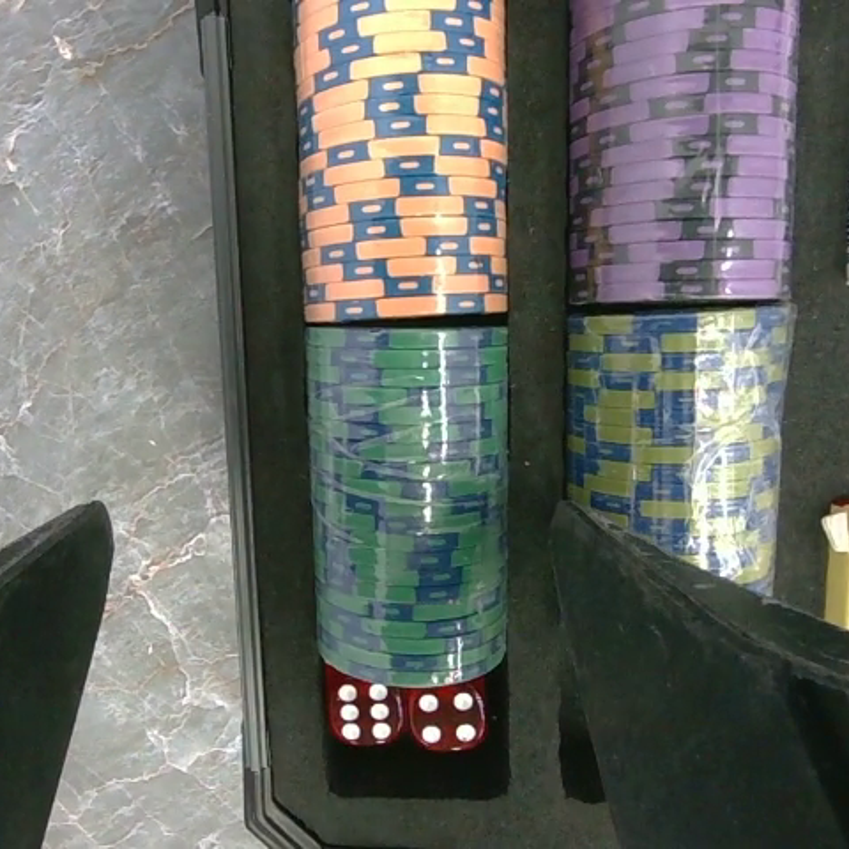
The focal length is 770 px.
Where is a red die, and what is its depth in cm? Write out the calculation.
Position in the image: (368, 724)
Edges: (326, 704), (402, 704)
Apparent size = 402 − 326 = 76 px
True size ≈ 1.7 cm
Depth = focal length × true size ÷ apparent size = 770 × 1.7 ÷ 76 = 17.2 cm
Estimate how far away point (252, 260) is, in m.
0.151
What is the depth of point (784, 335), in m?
0.133
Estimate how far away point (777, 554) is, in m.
0.151
